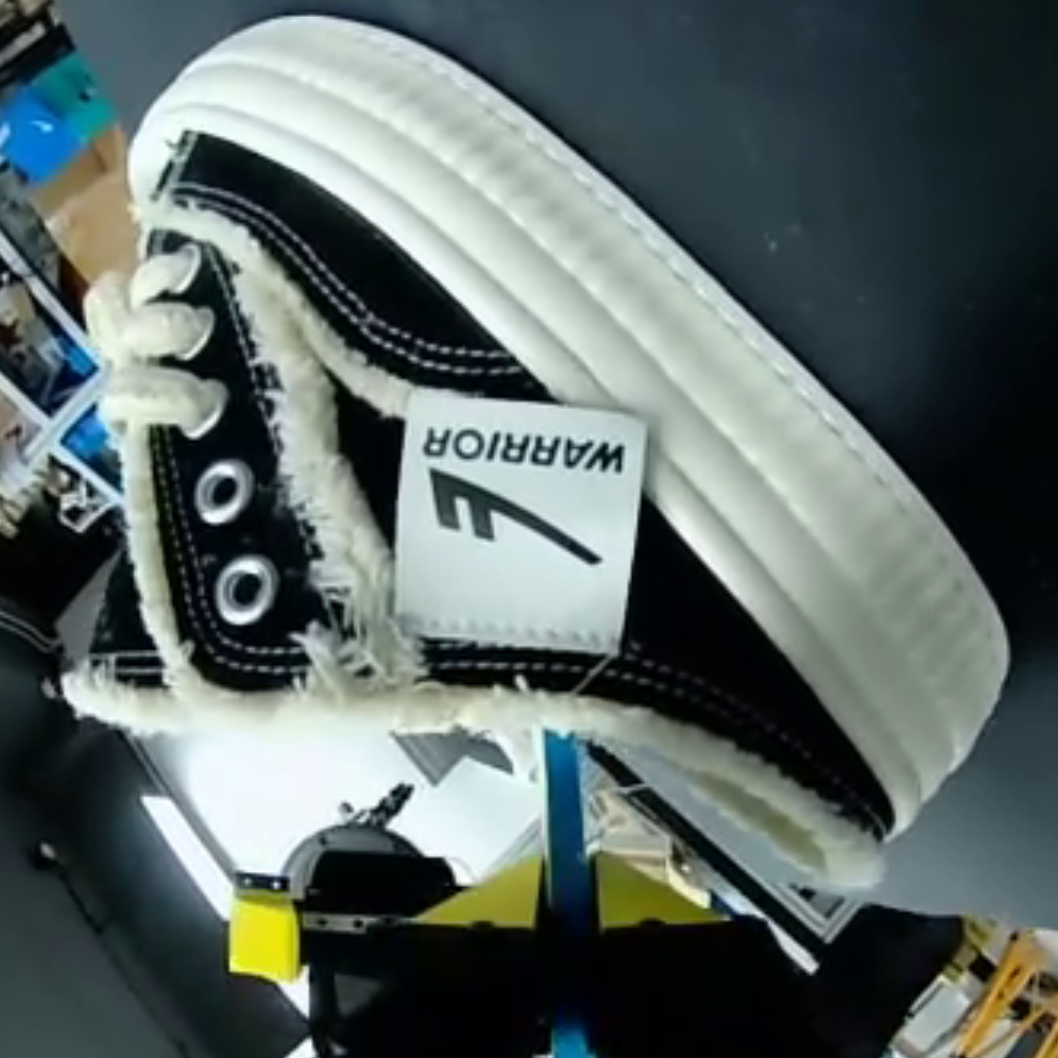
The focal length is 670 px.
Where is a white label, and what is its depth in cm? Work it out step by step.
Position in the image: (517, 489)
Opposite edges: (399, 510), (636, 537)
Apparent span = sqrt((636 - 399)**2 + (537 - 510)**2) = 239 px
Actual span ~ 3.4 cm
Depth = focal length * actual span / apparent span = 670 * 3.4 / 239 = 9.5 cm
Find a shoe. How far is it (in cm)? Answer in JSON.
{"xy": [374, 246], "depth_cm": 9.7}
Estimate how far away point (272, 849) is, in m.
3.025
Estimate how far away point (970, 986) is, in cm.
238.1
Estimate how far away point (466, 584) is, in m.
0.096
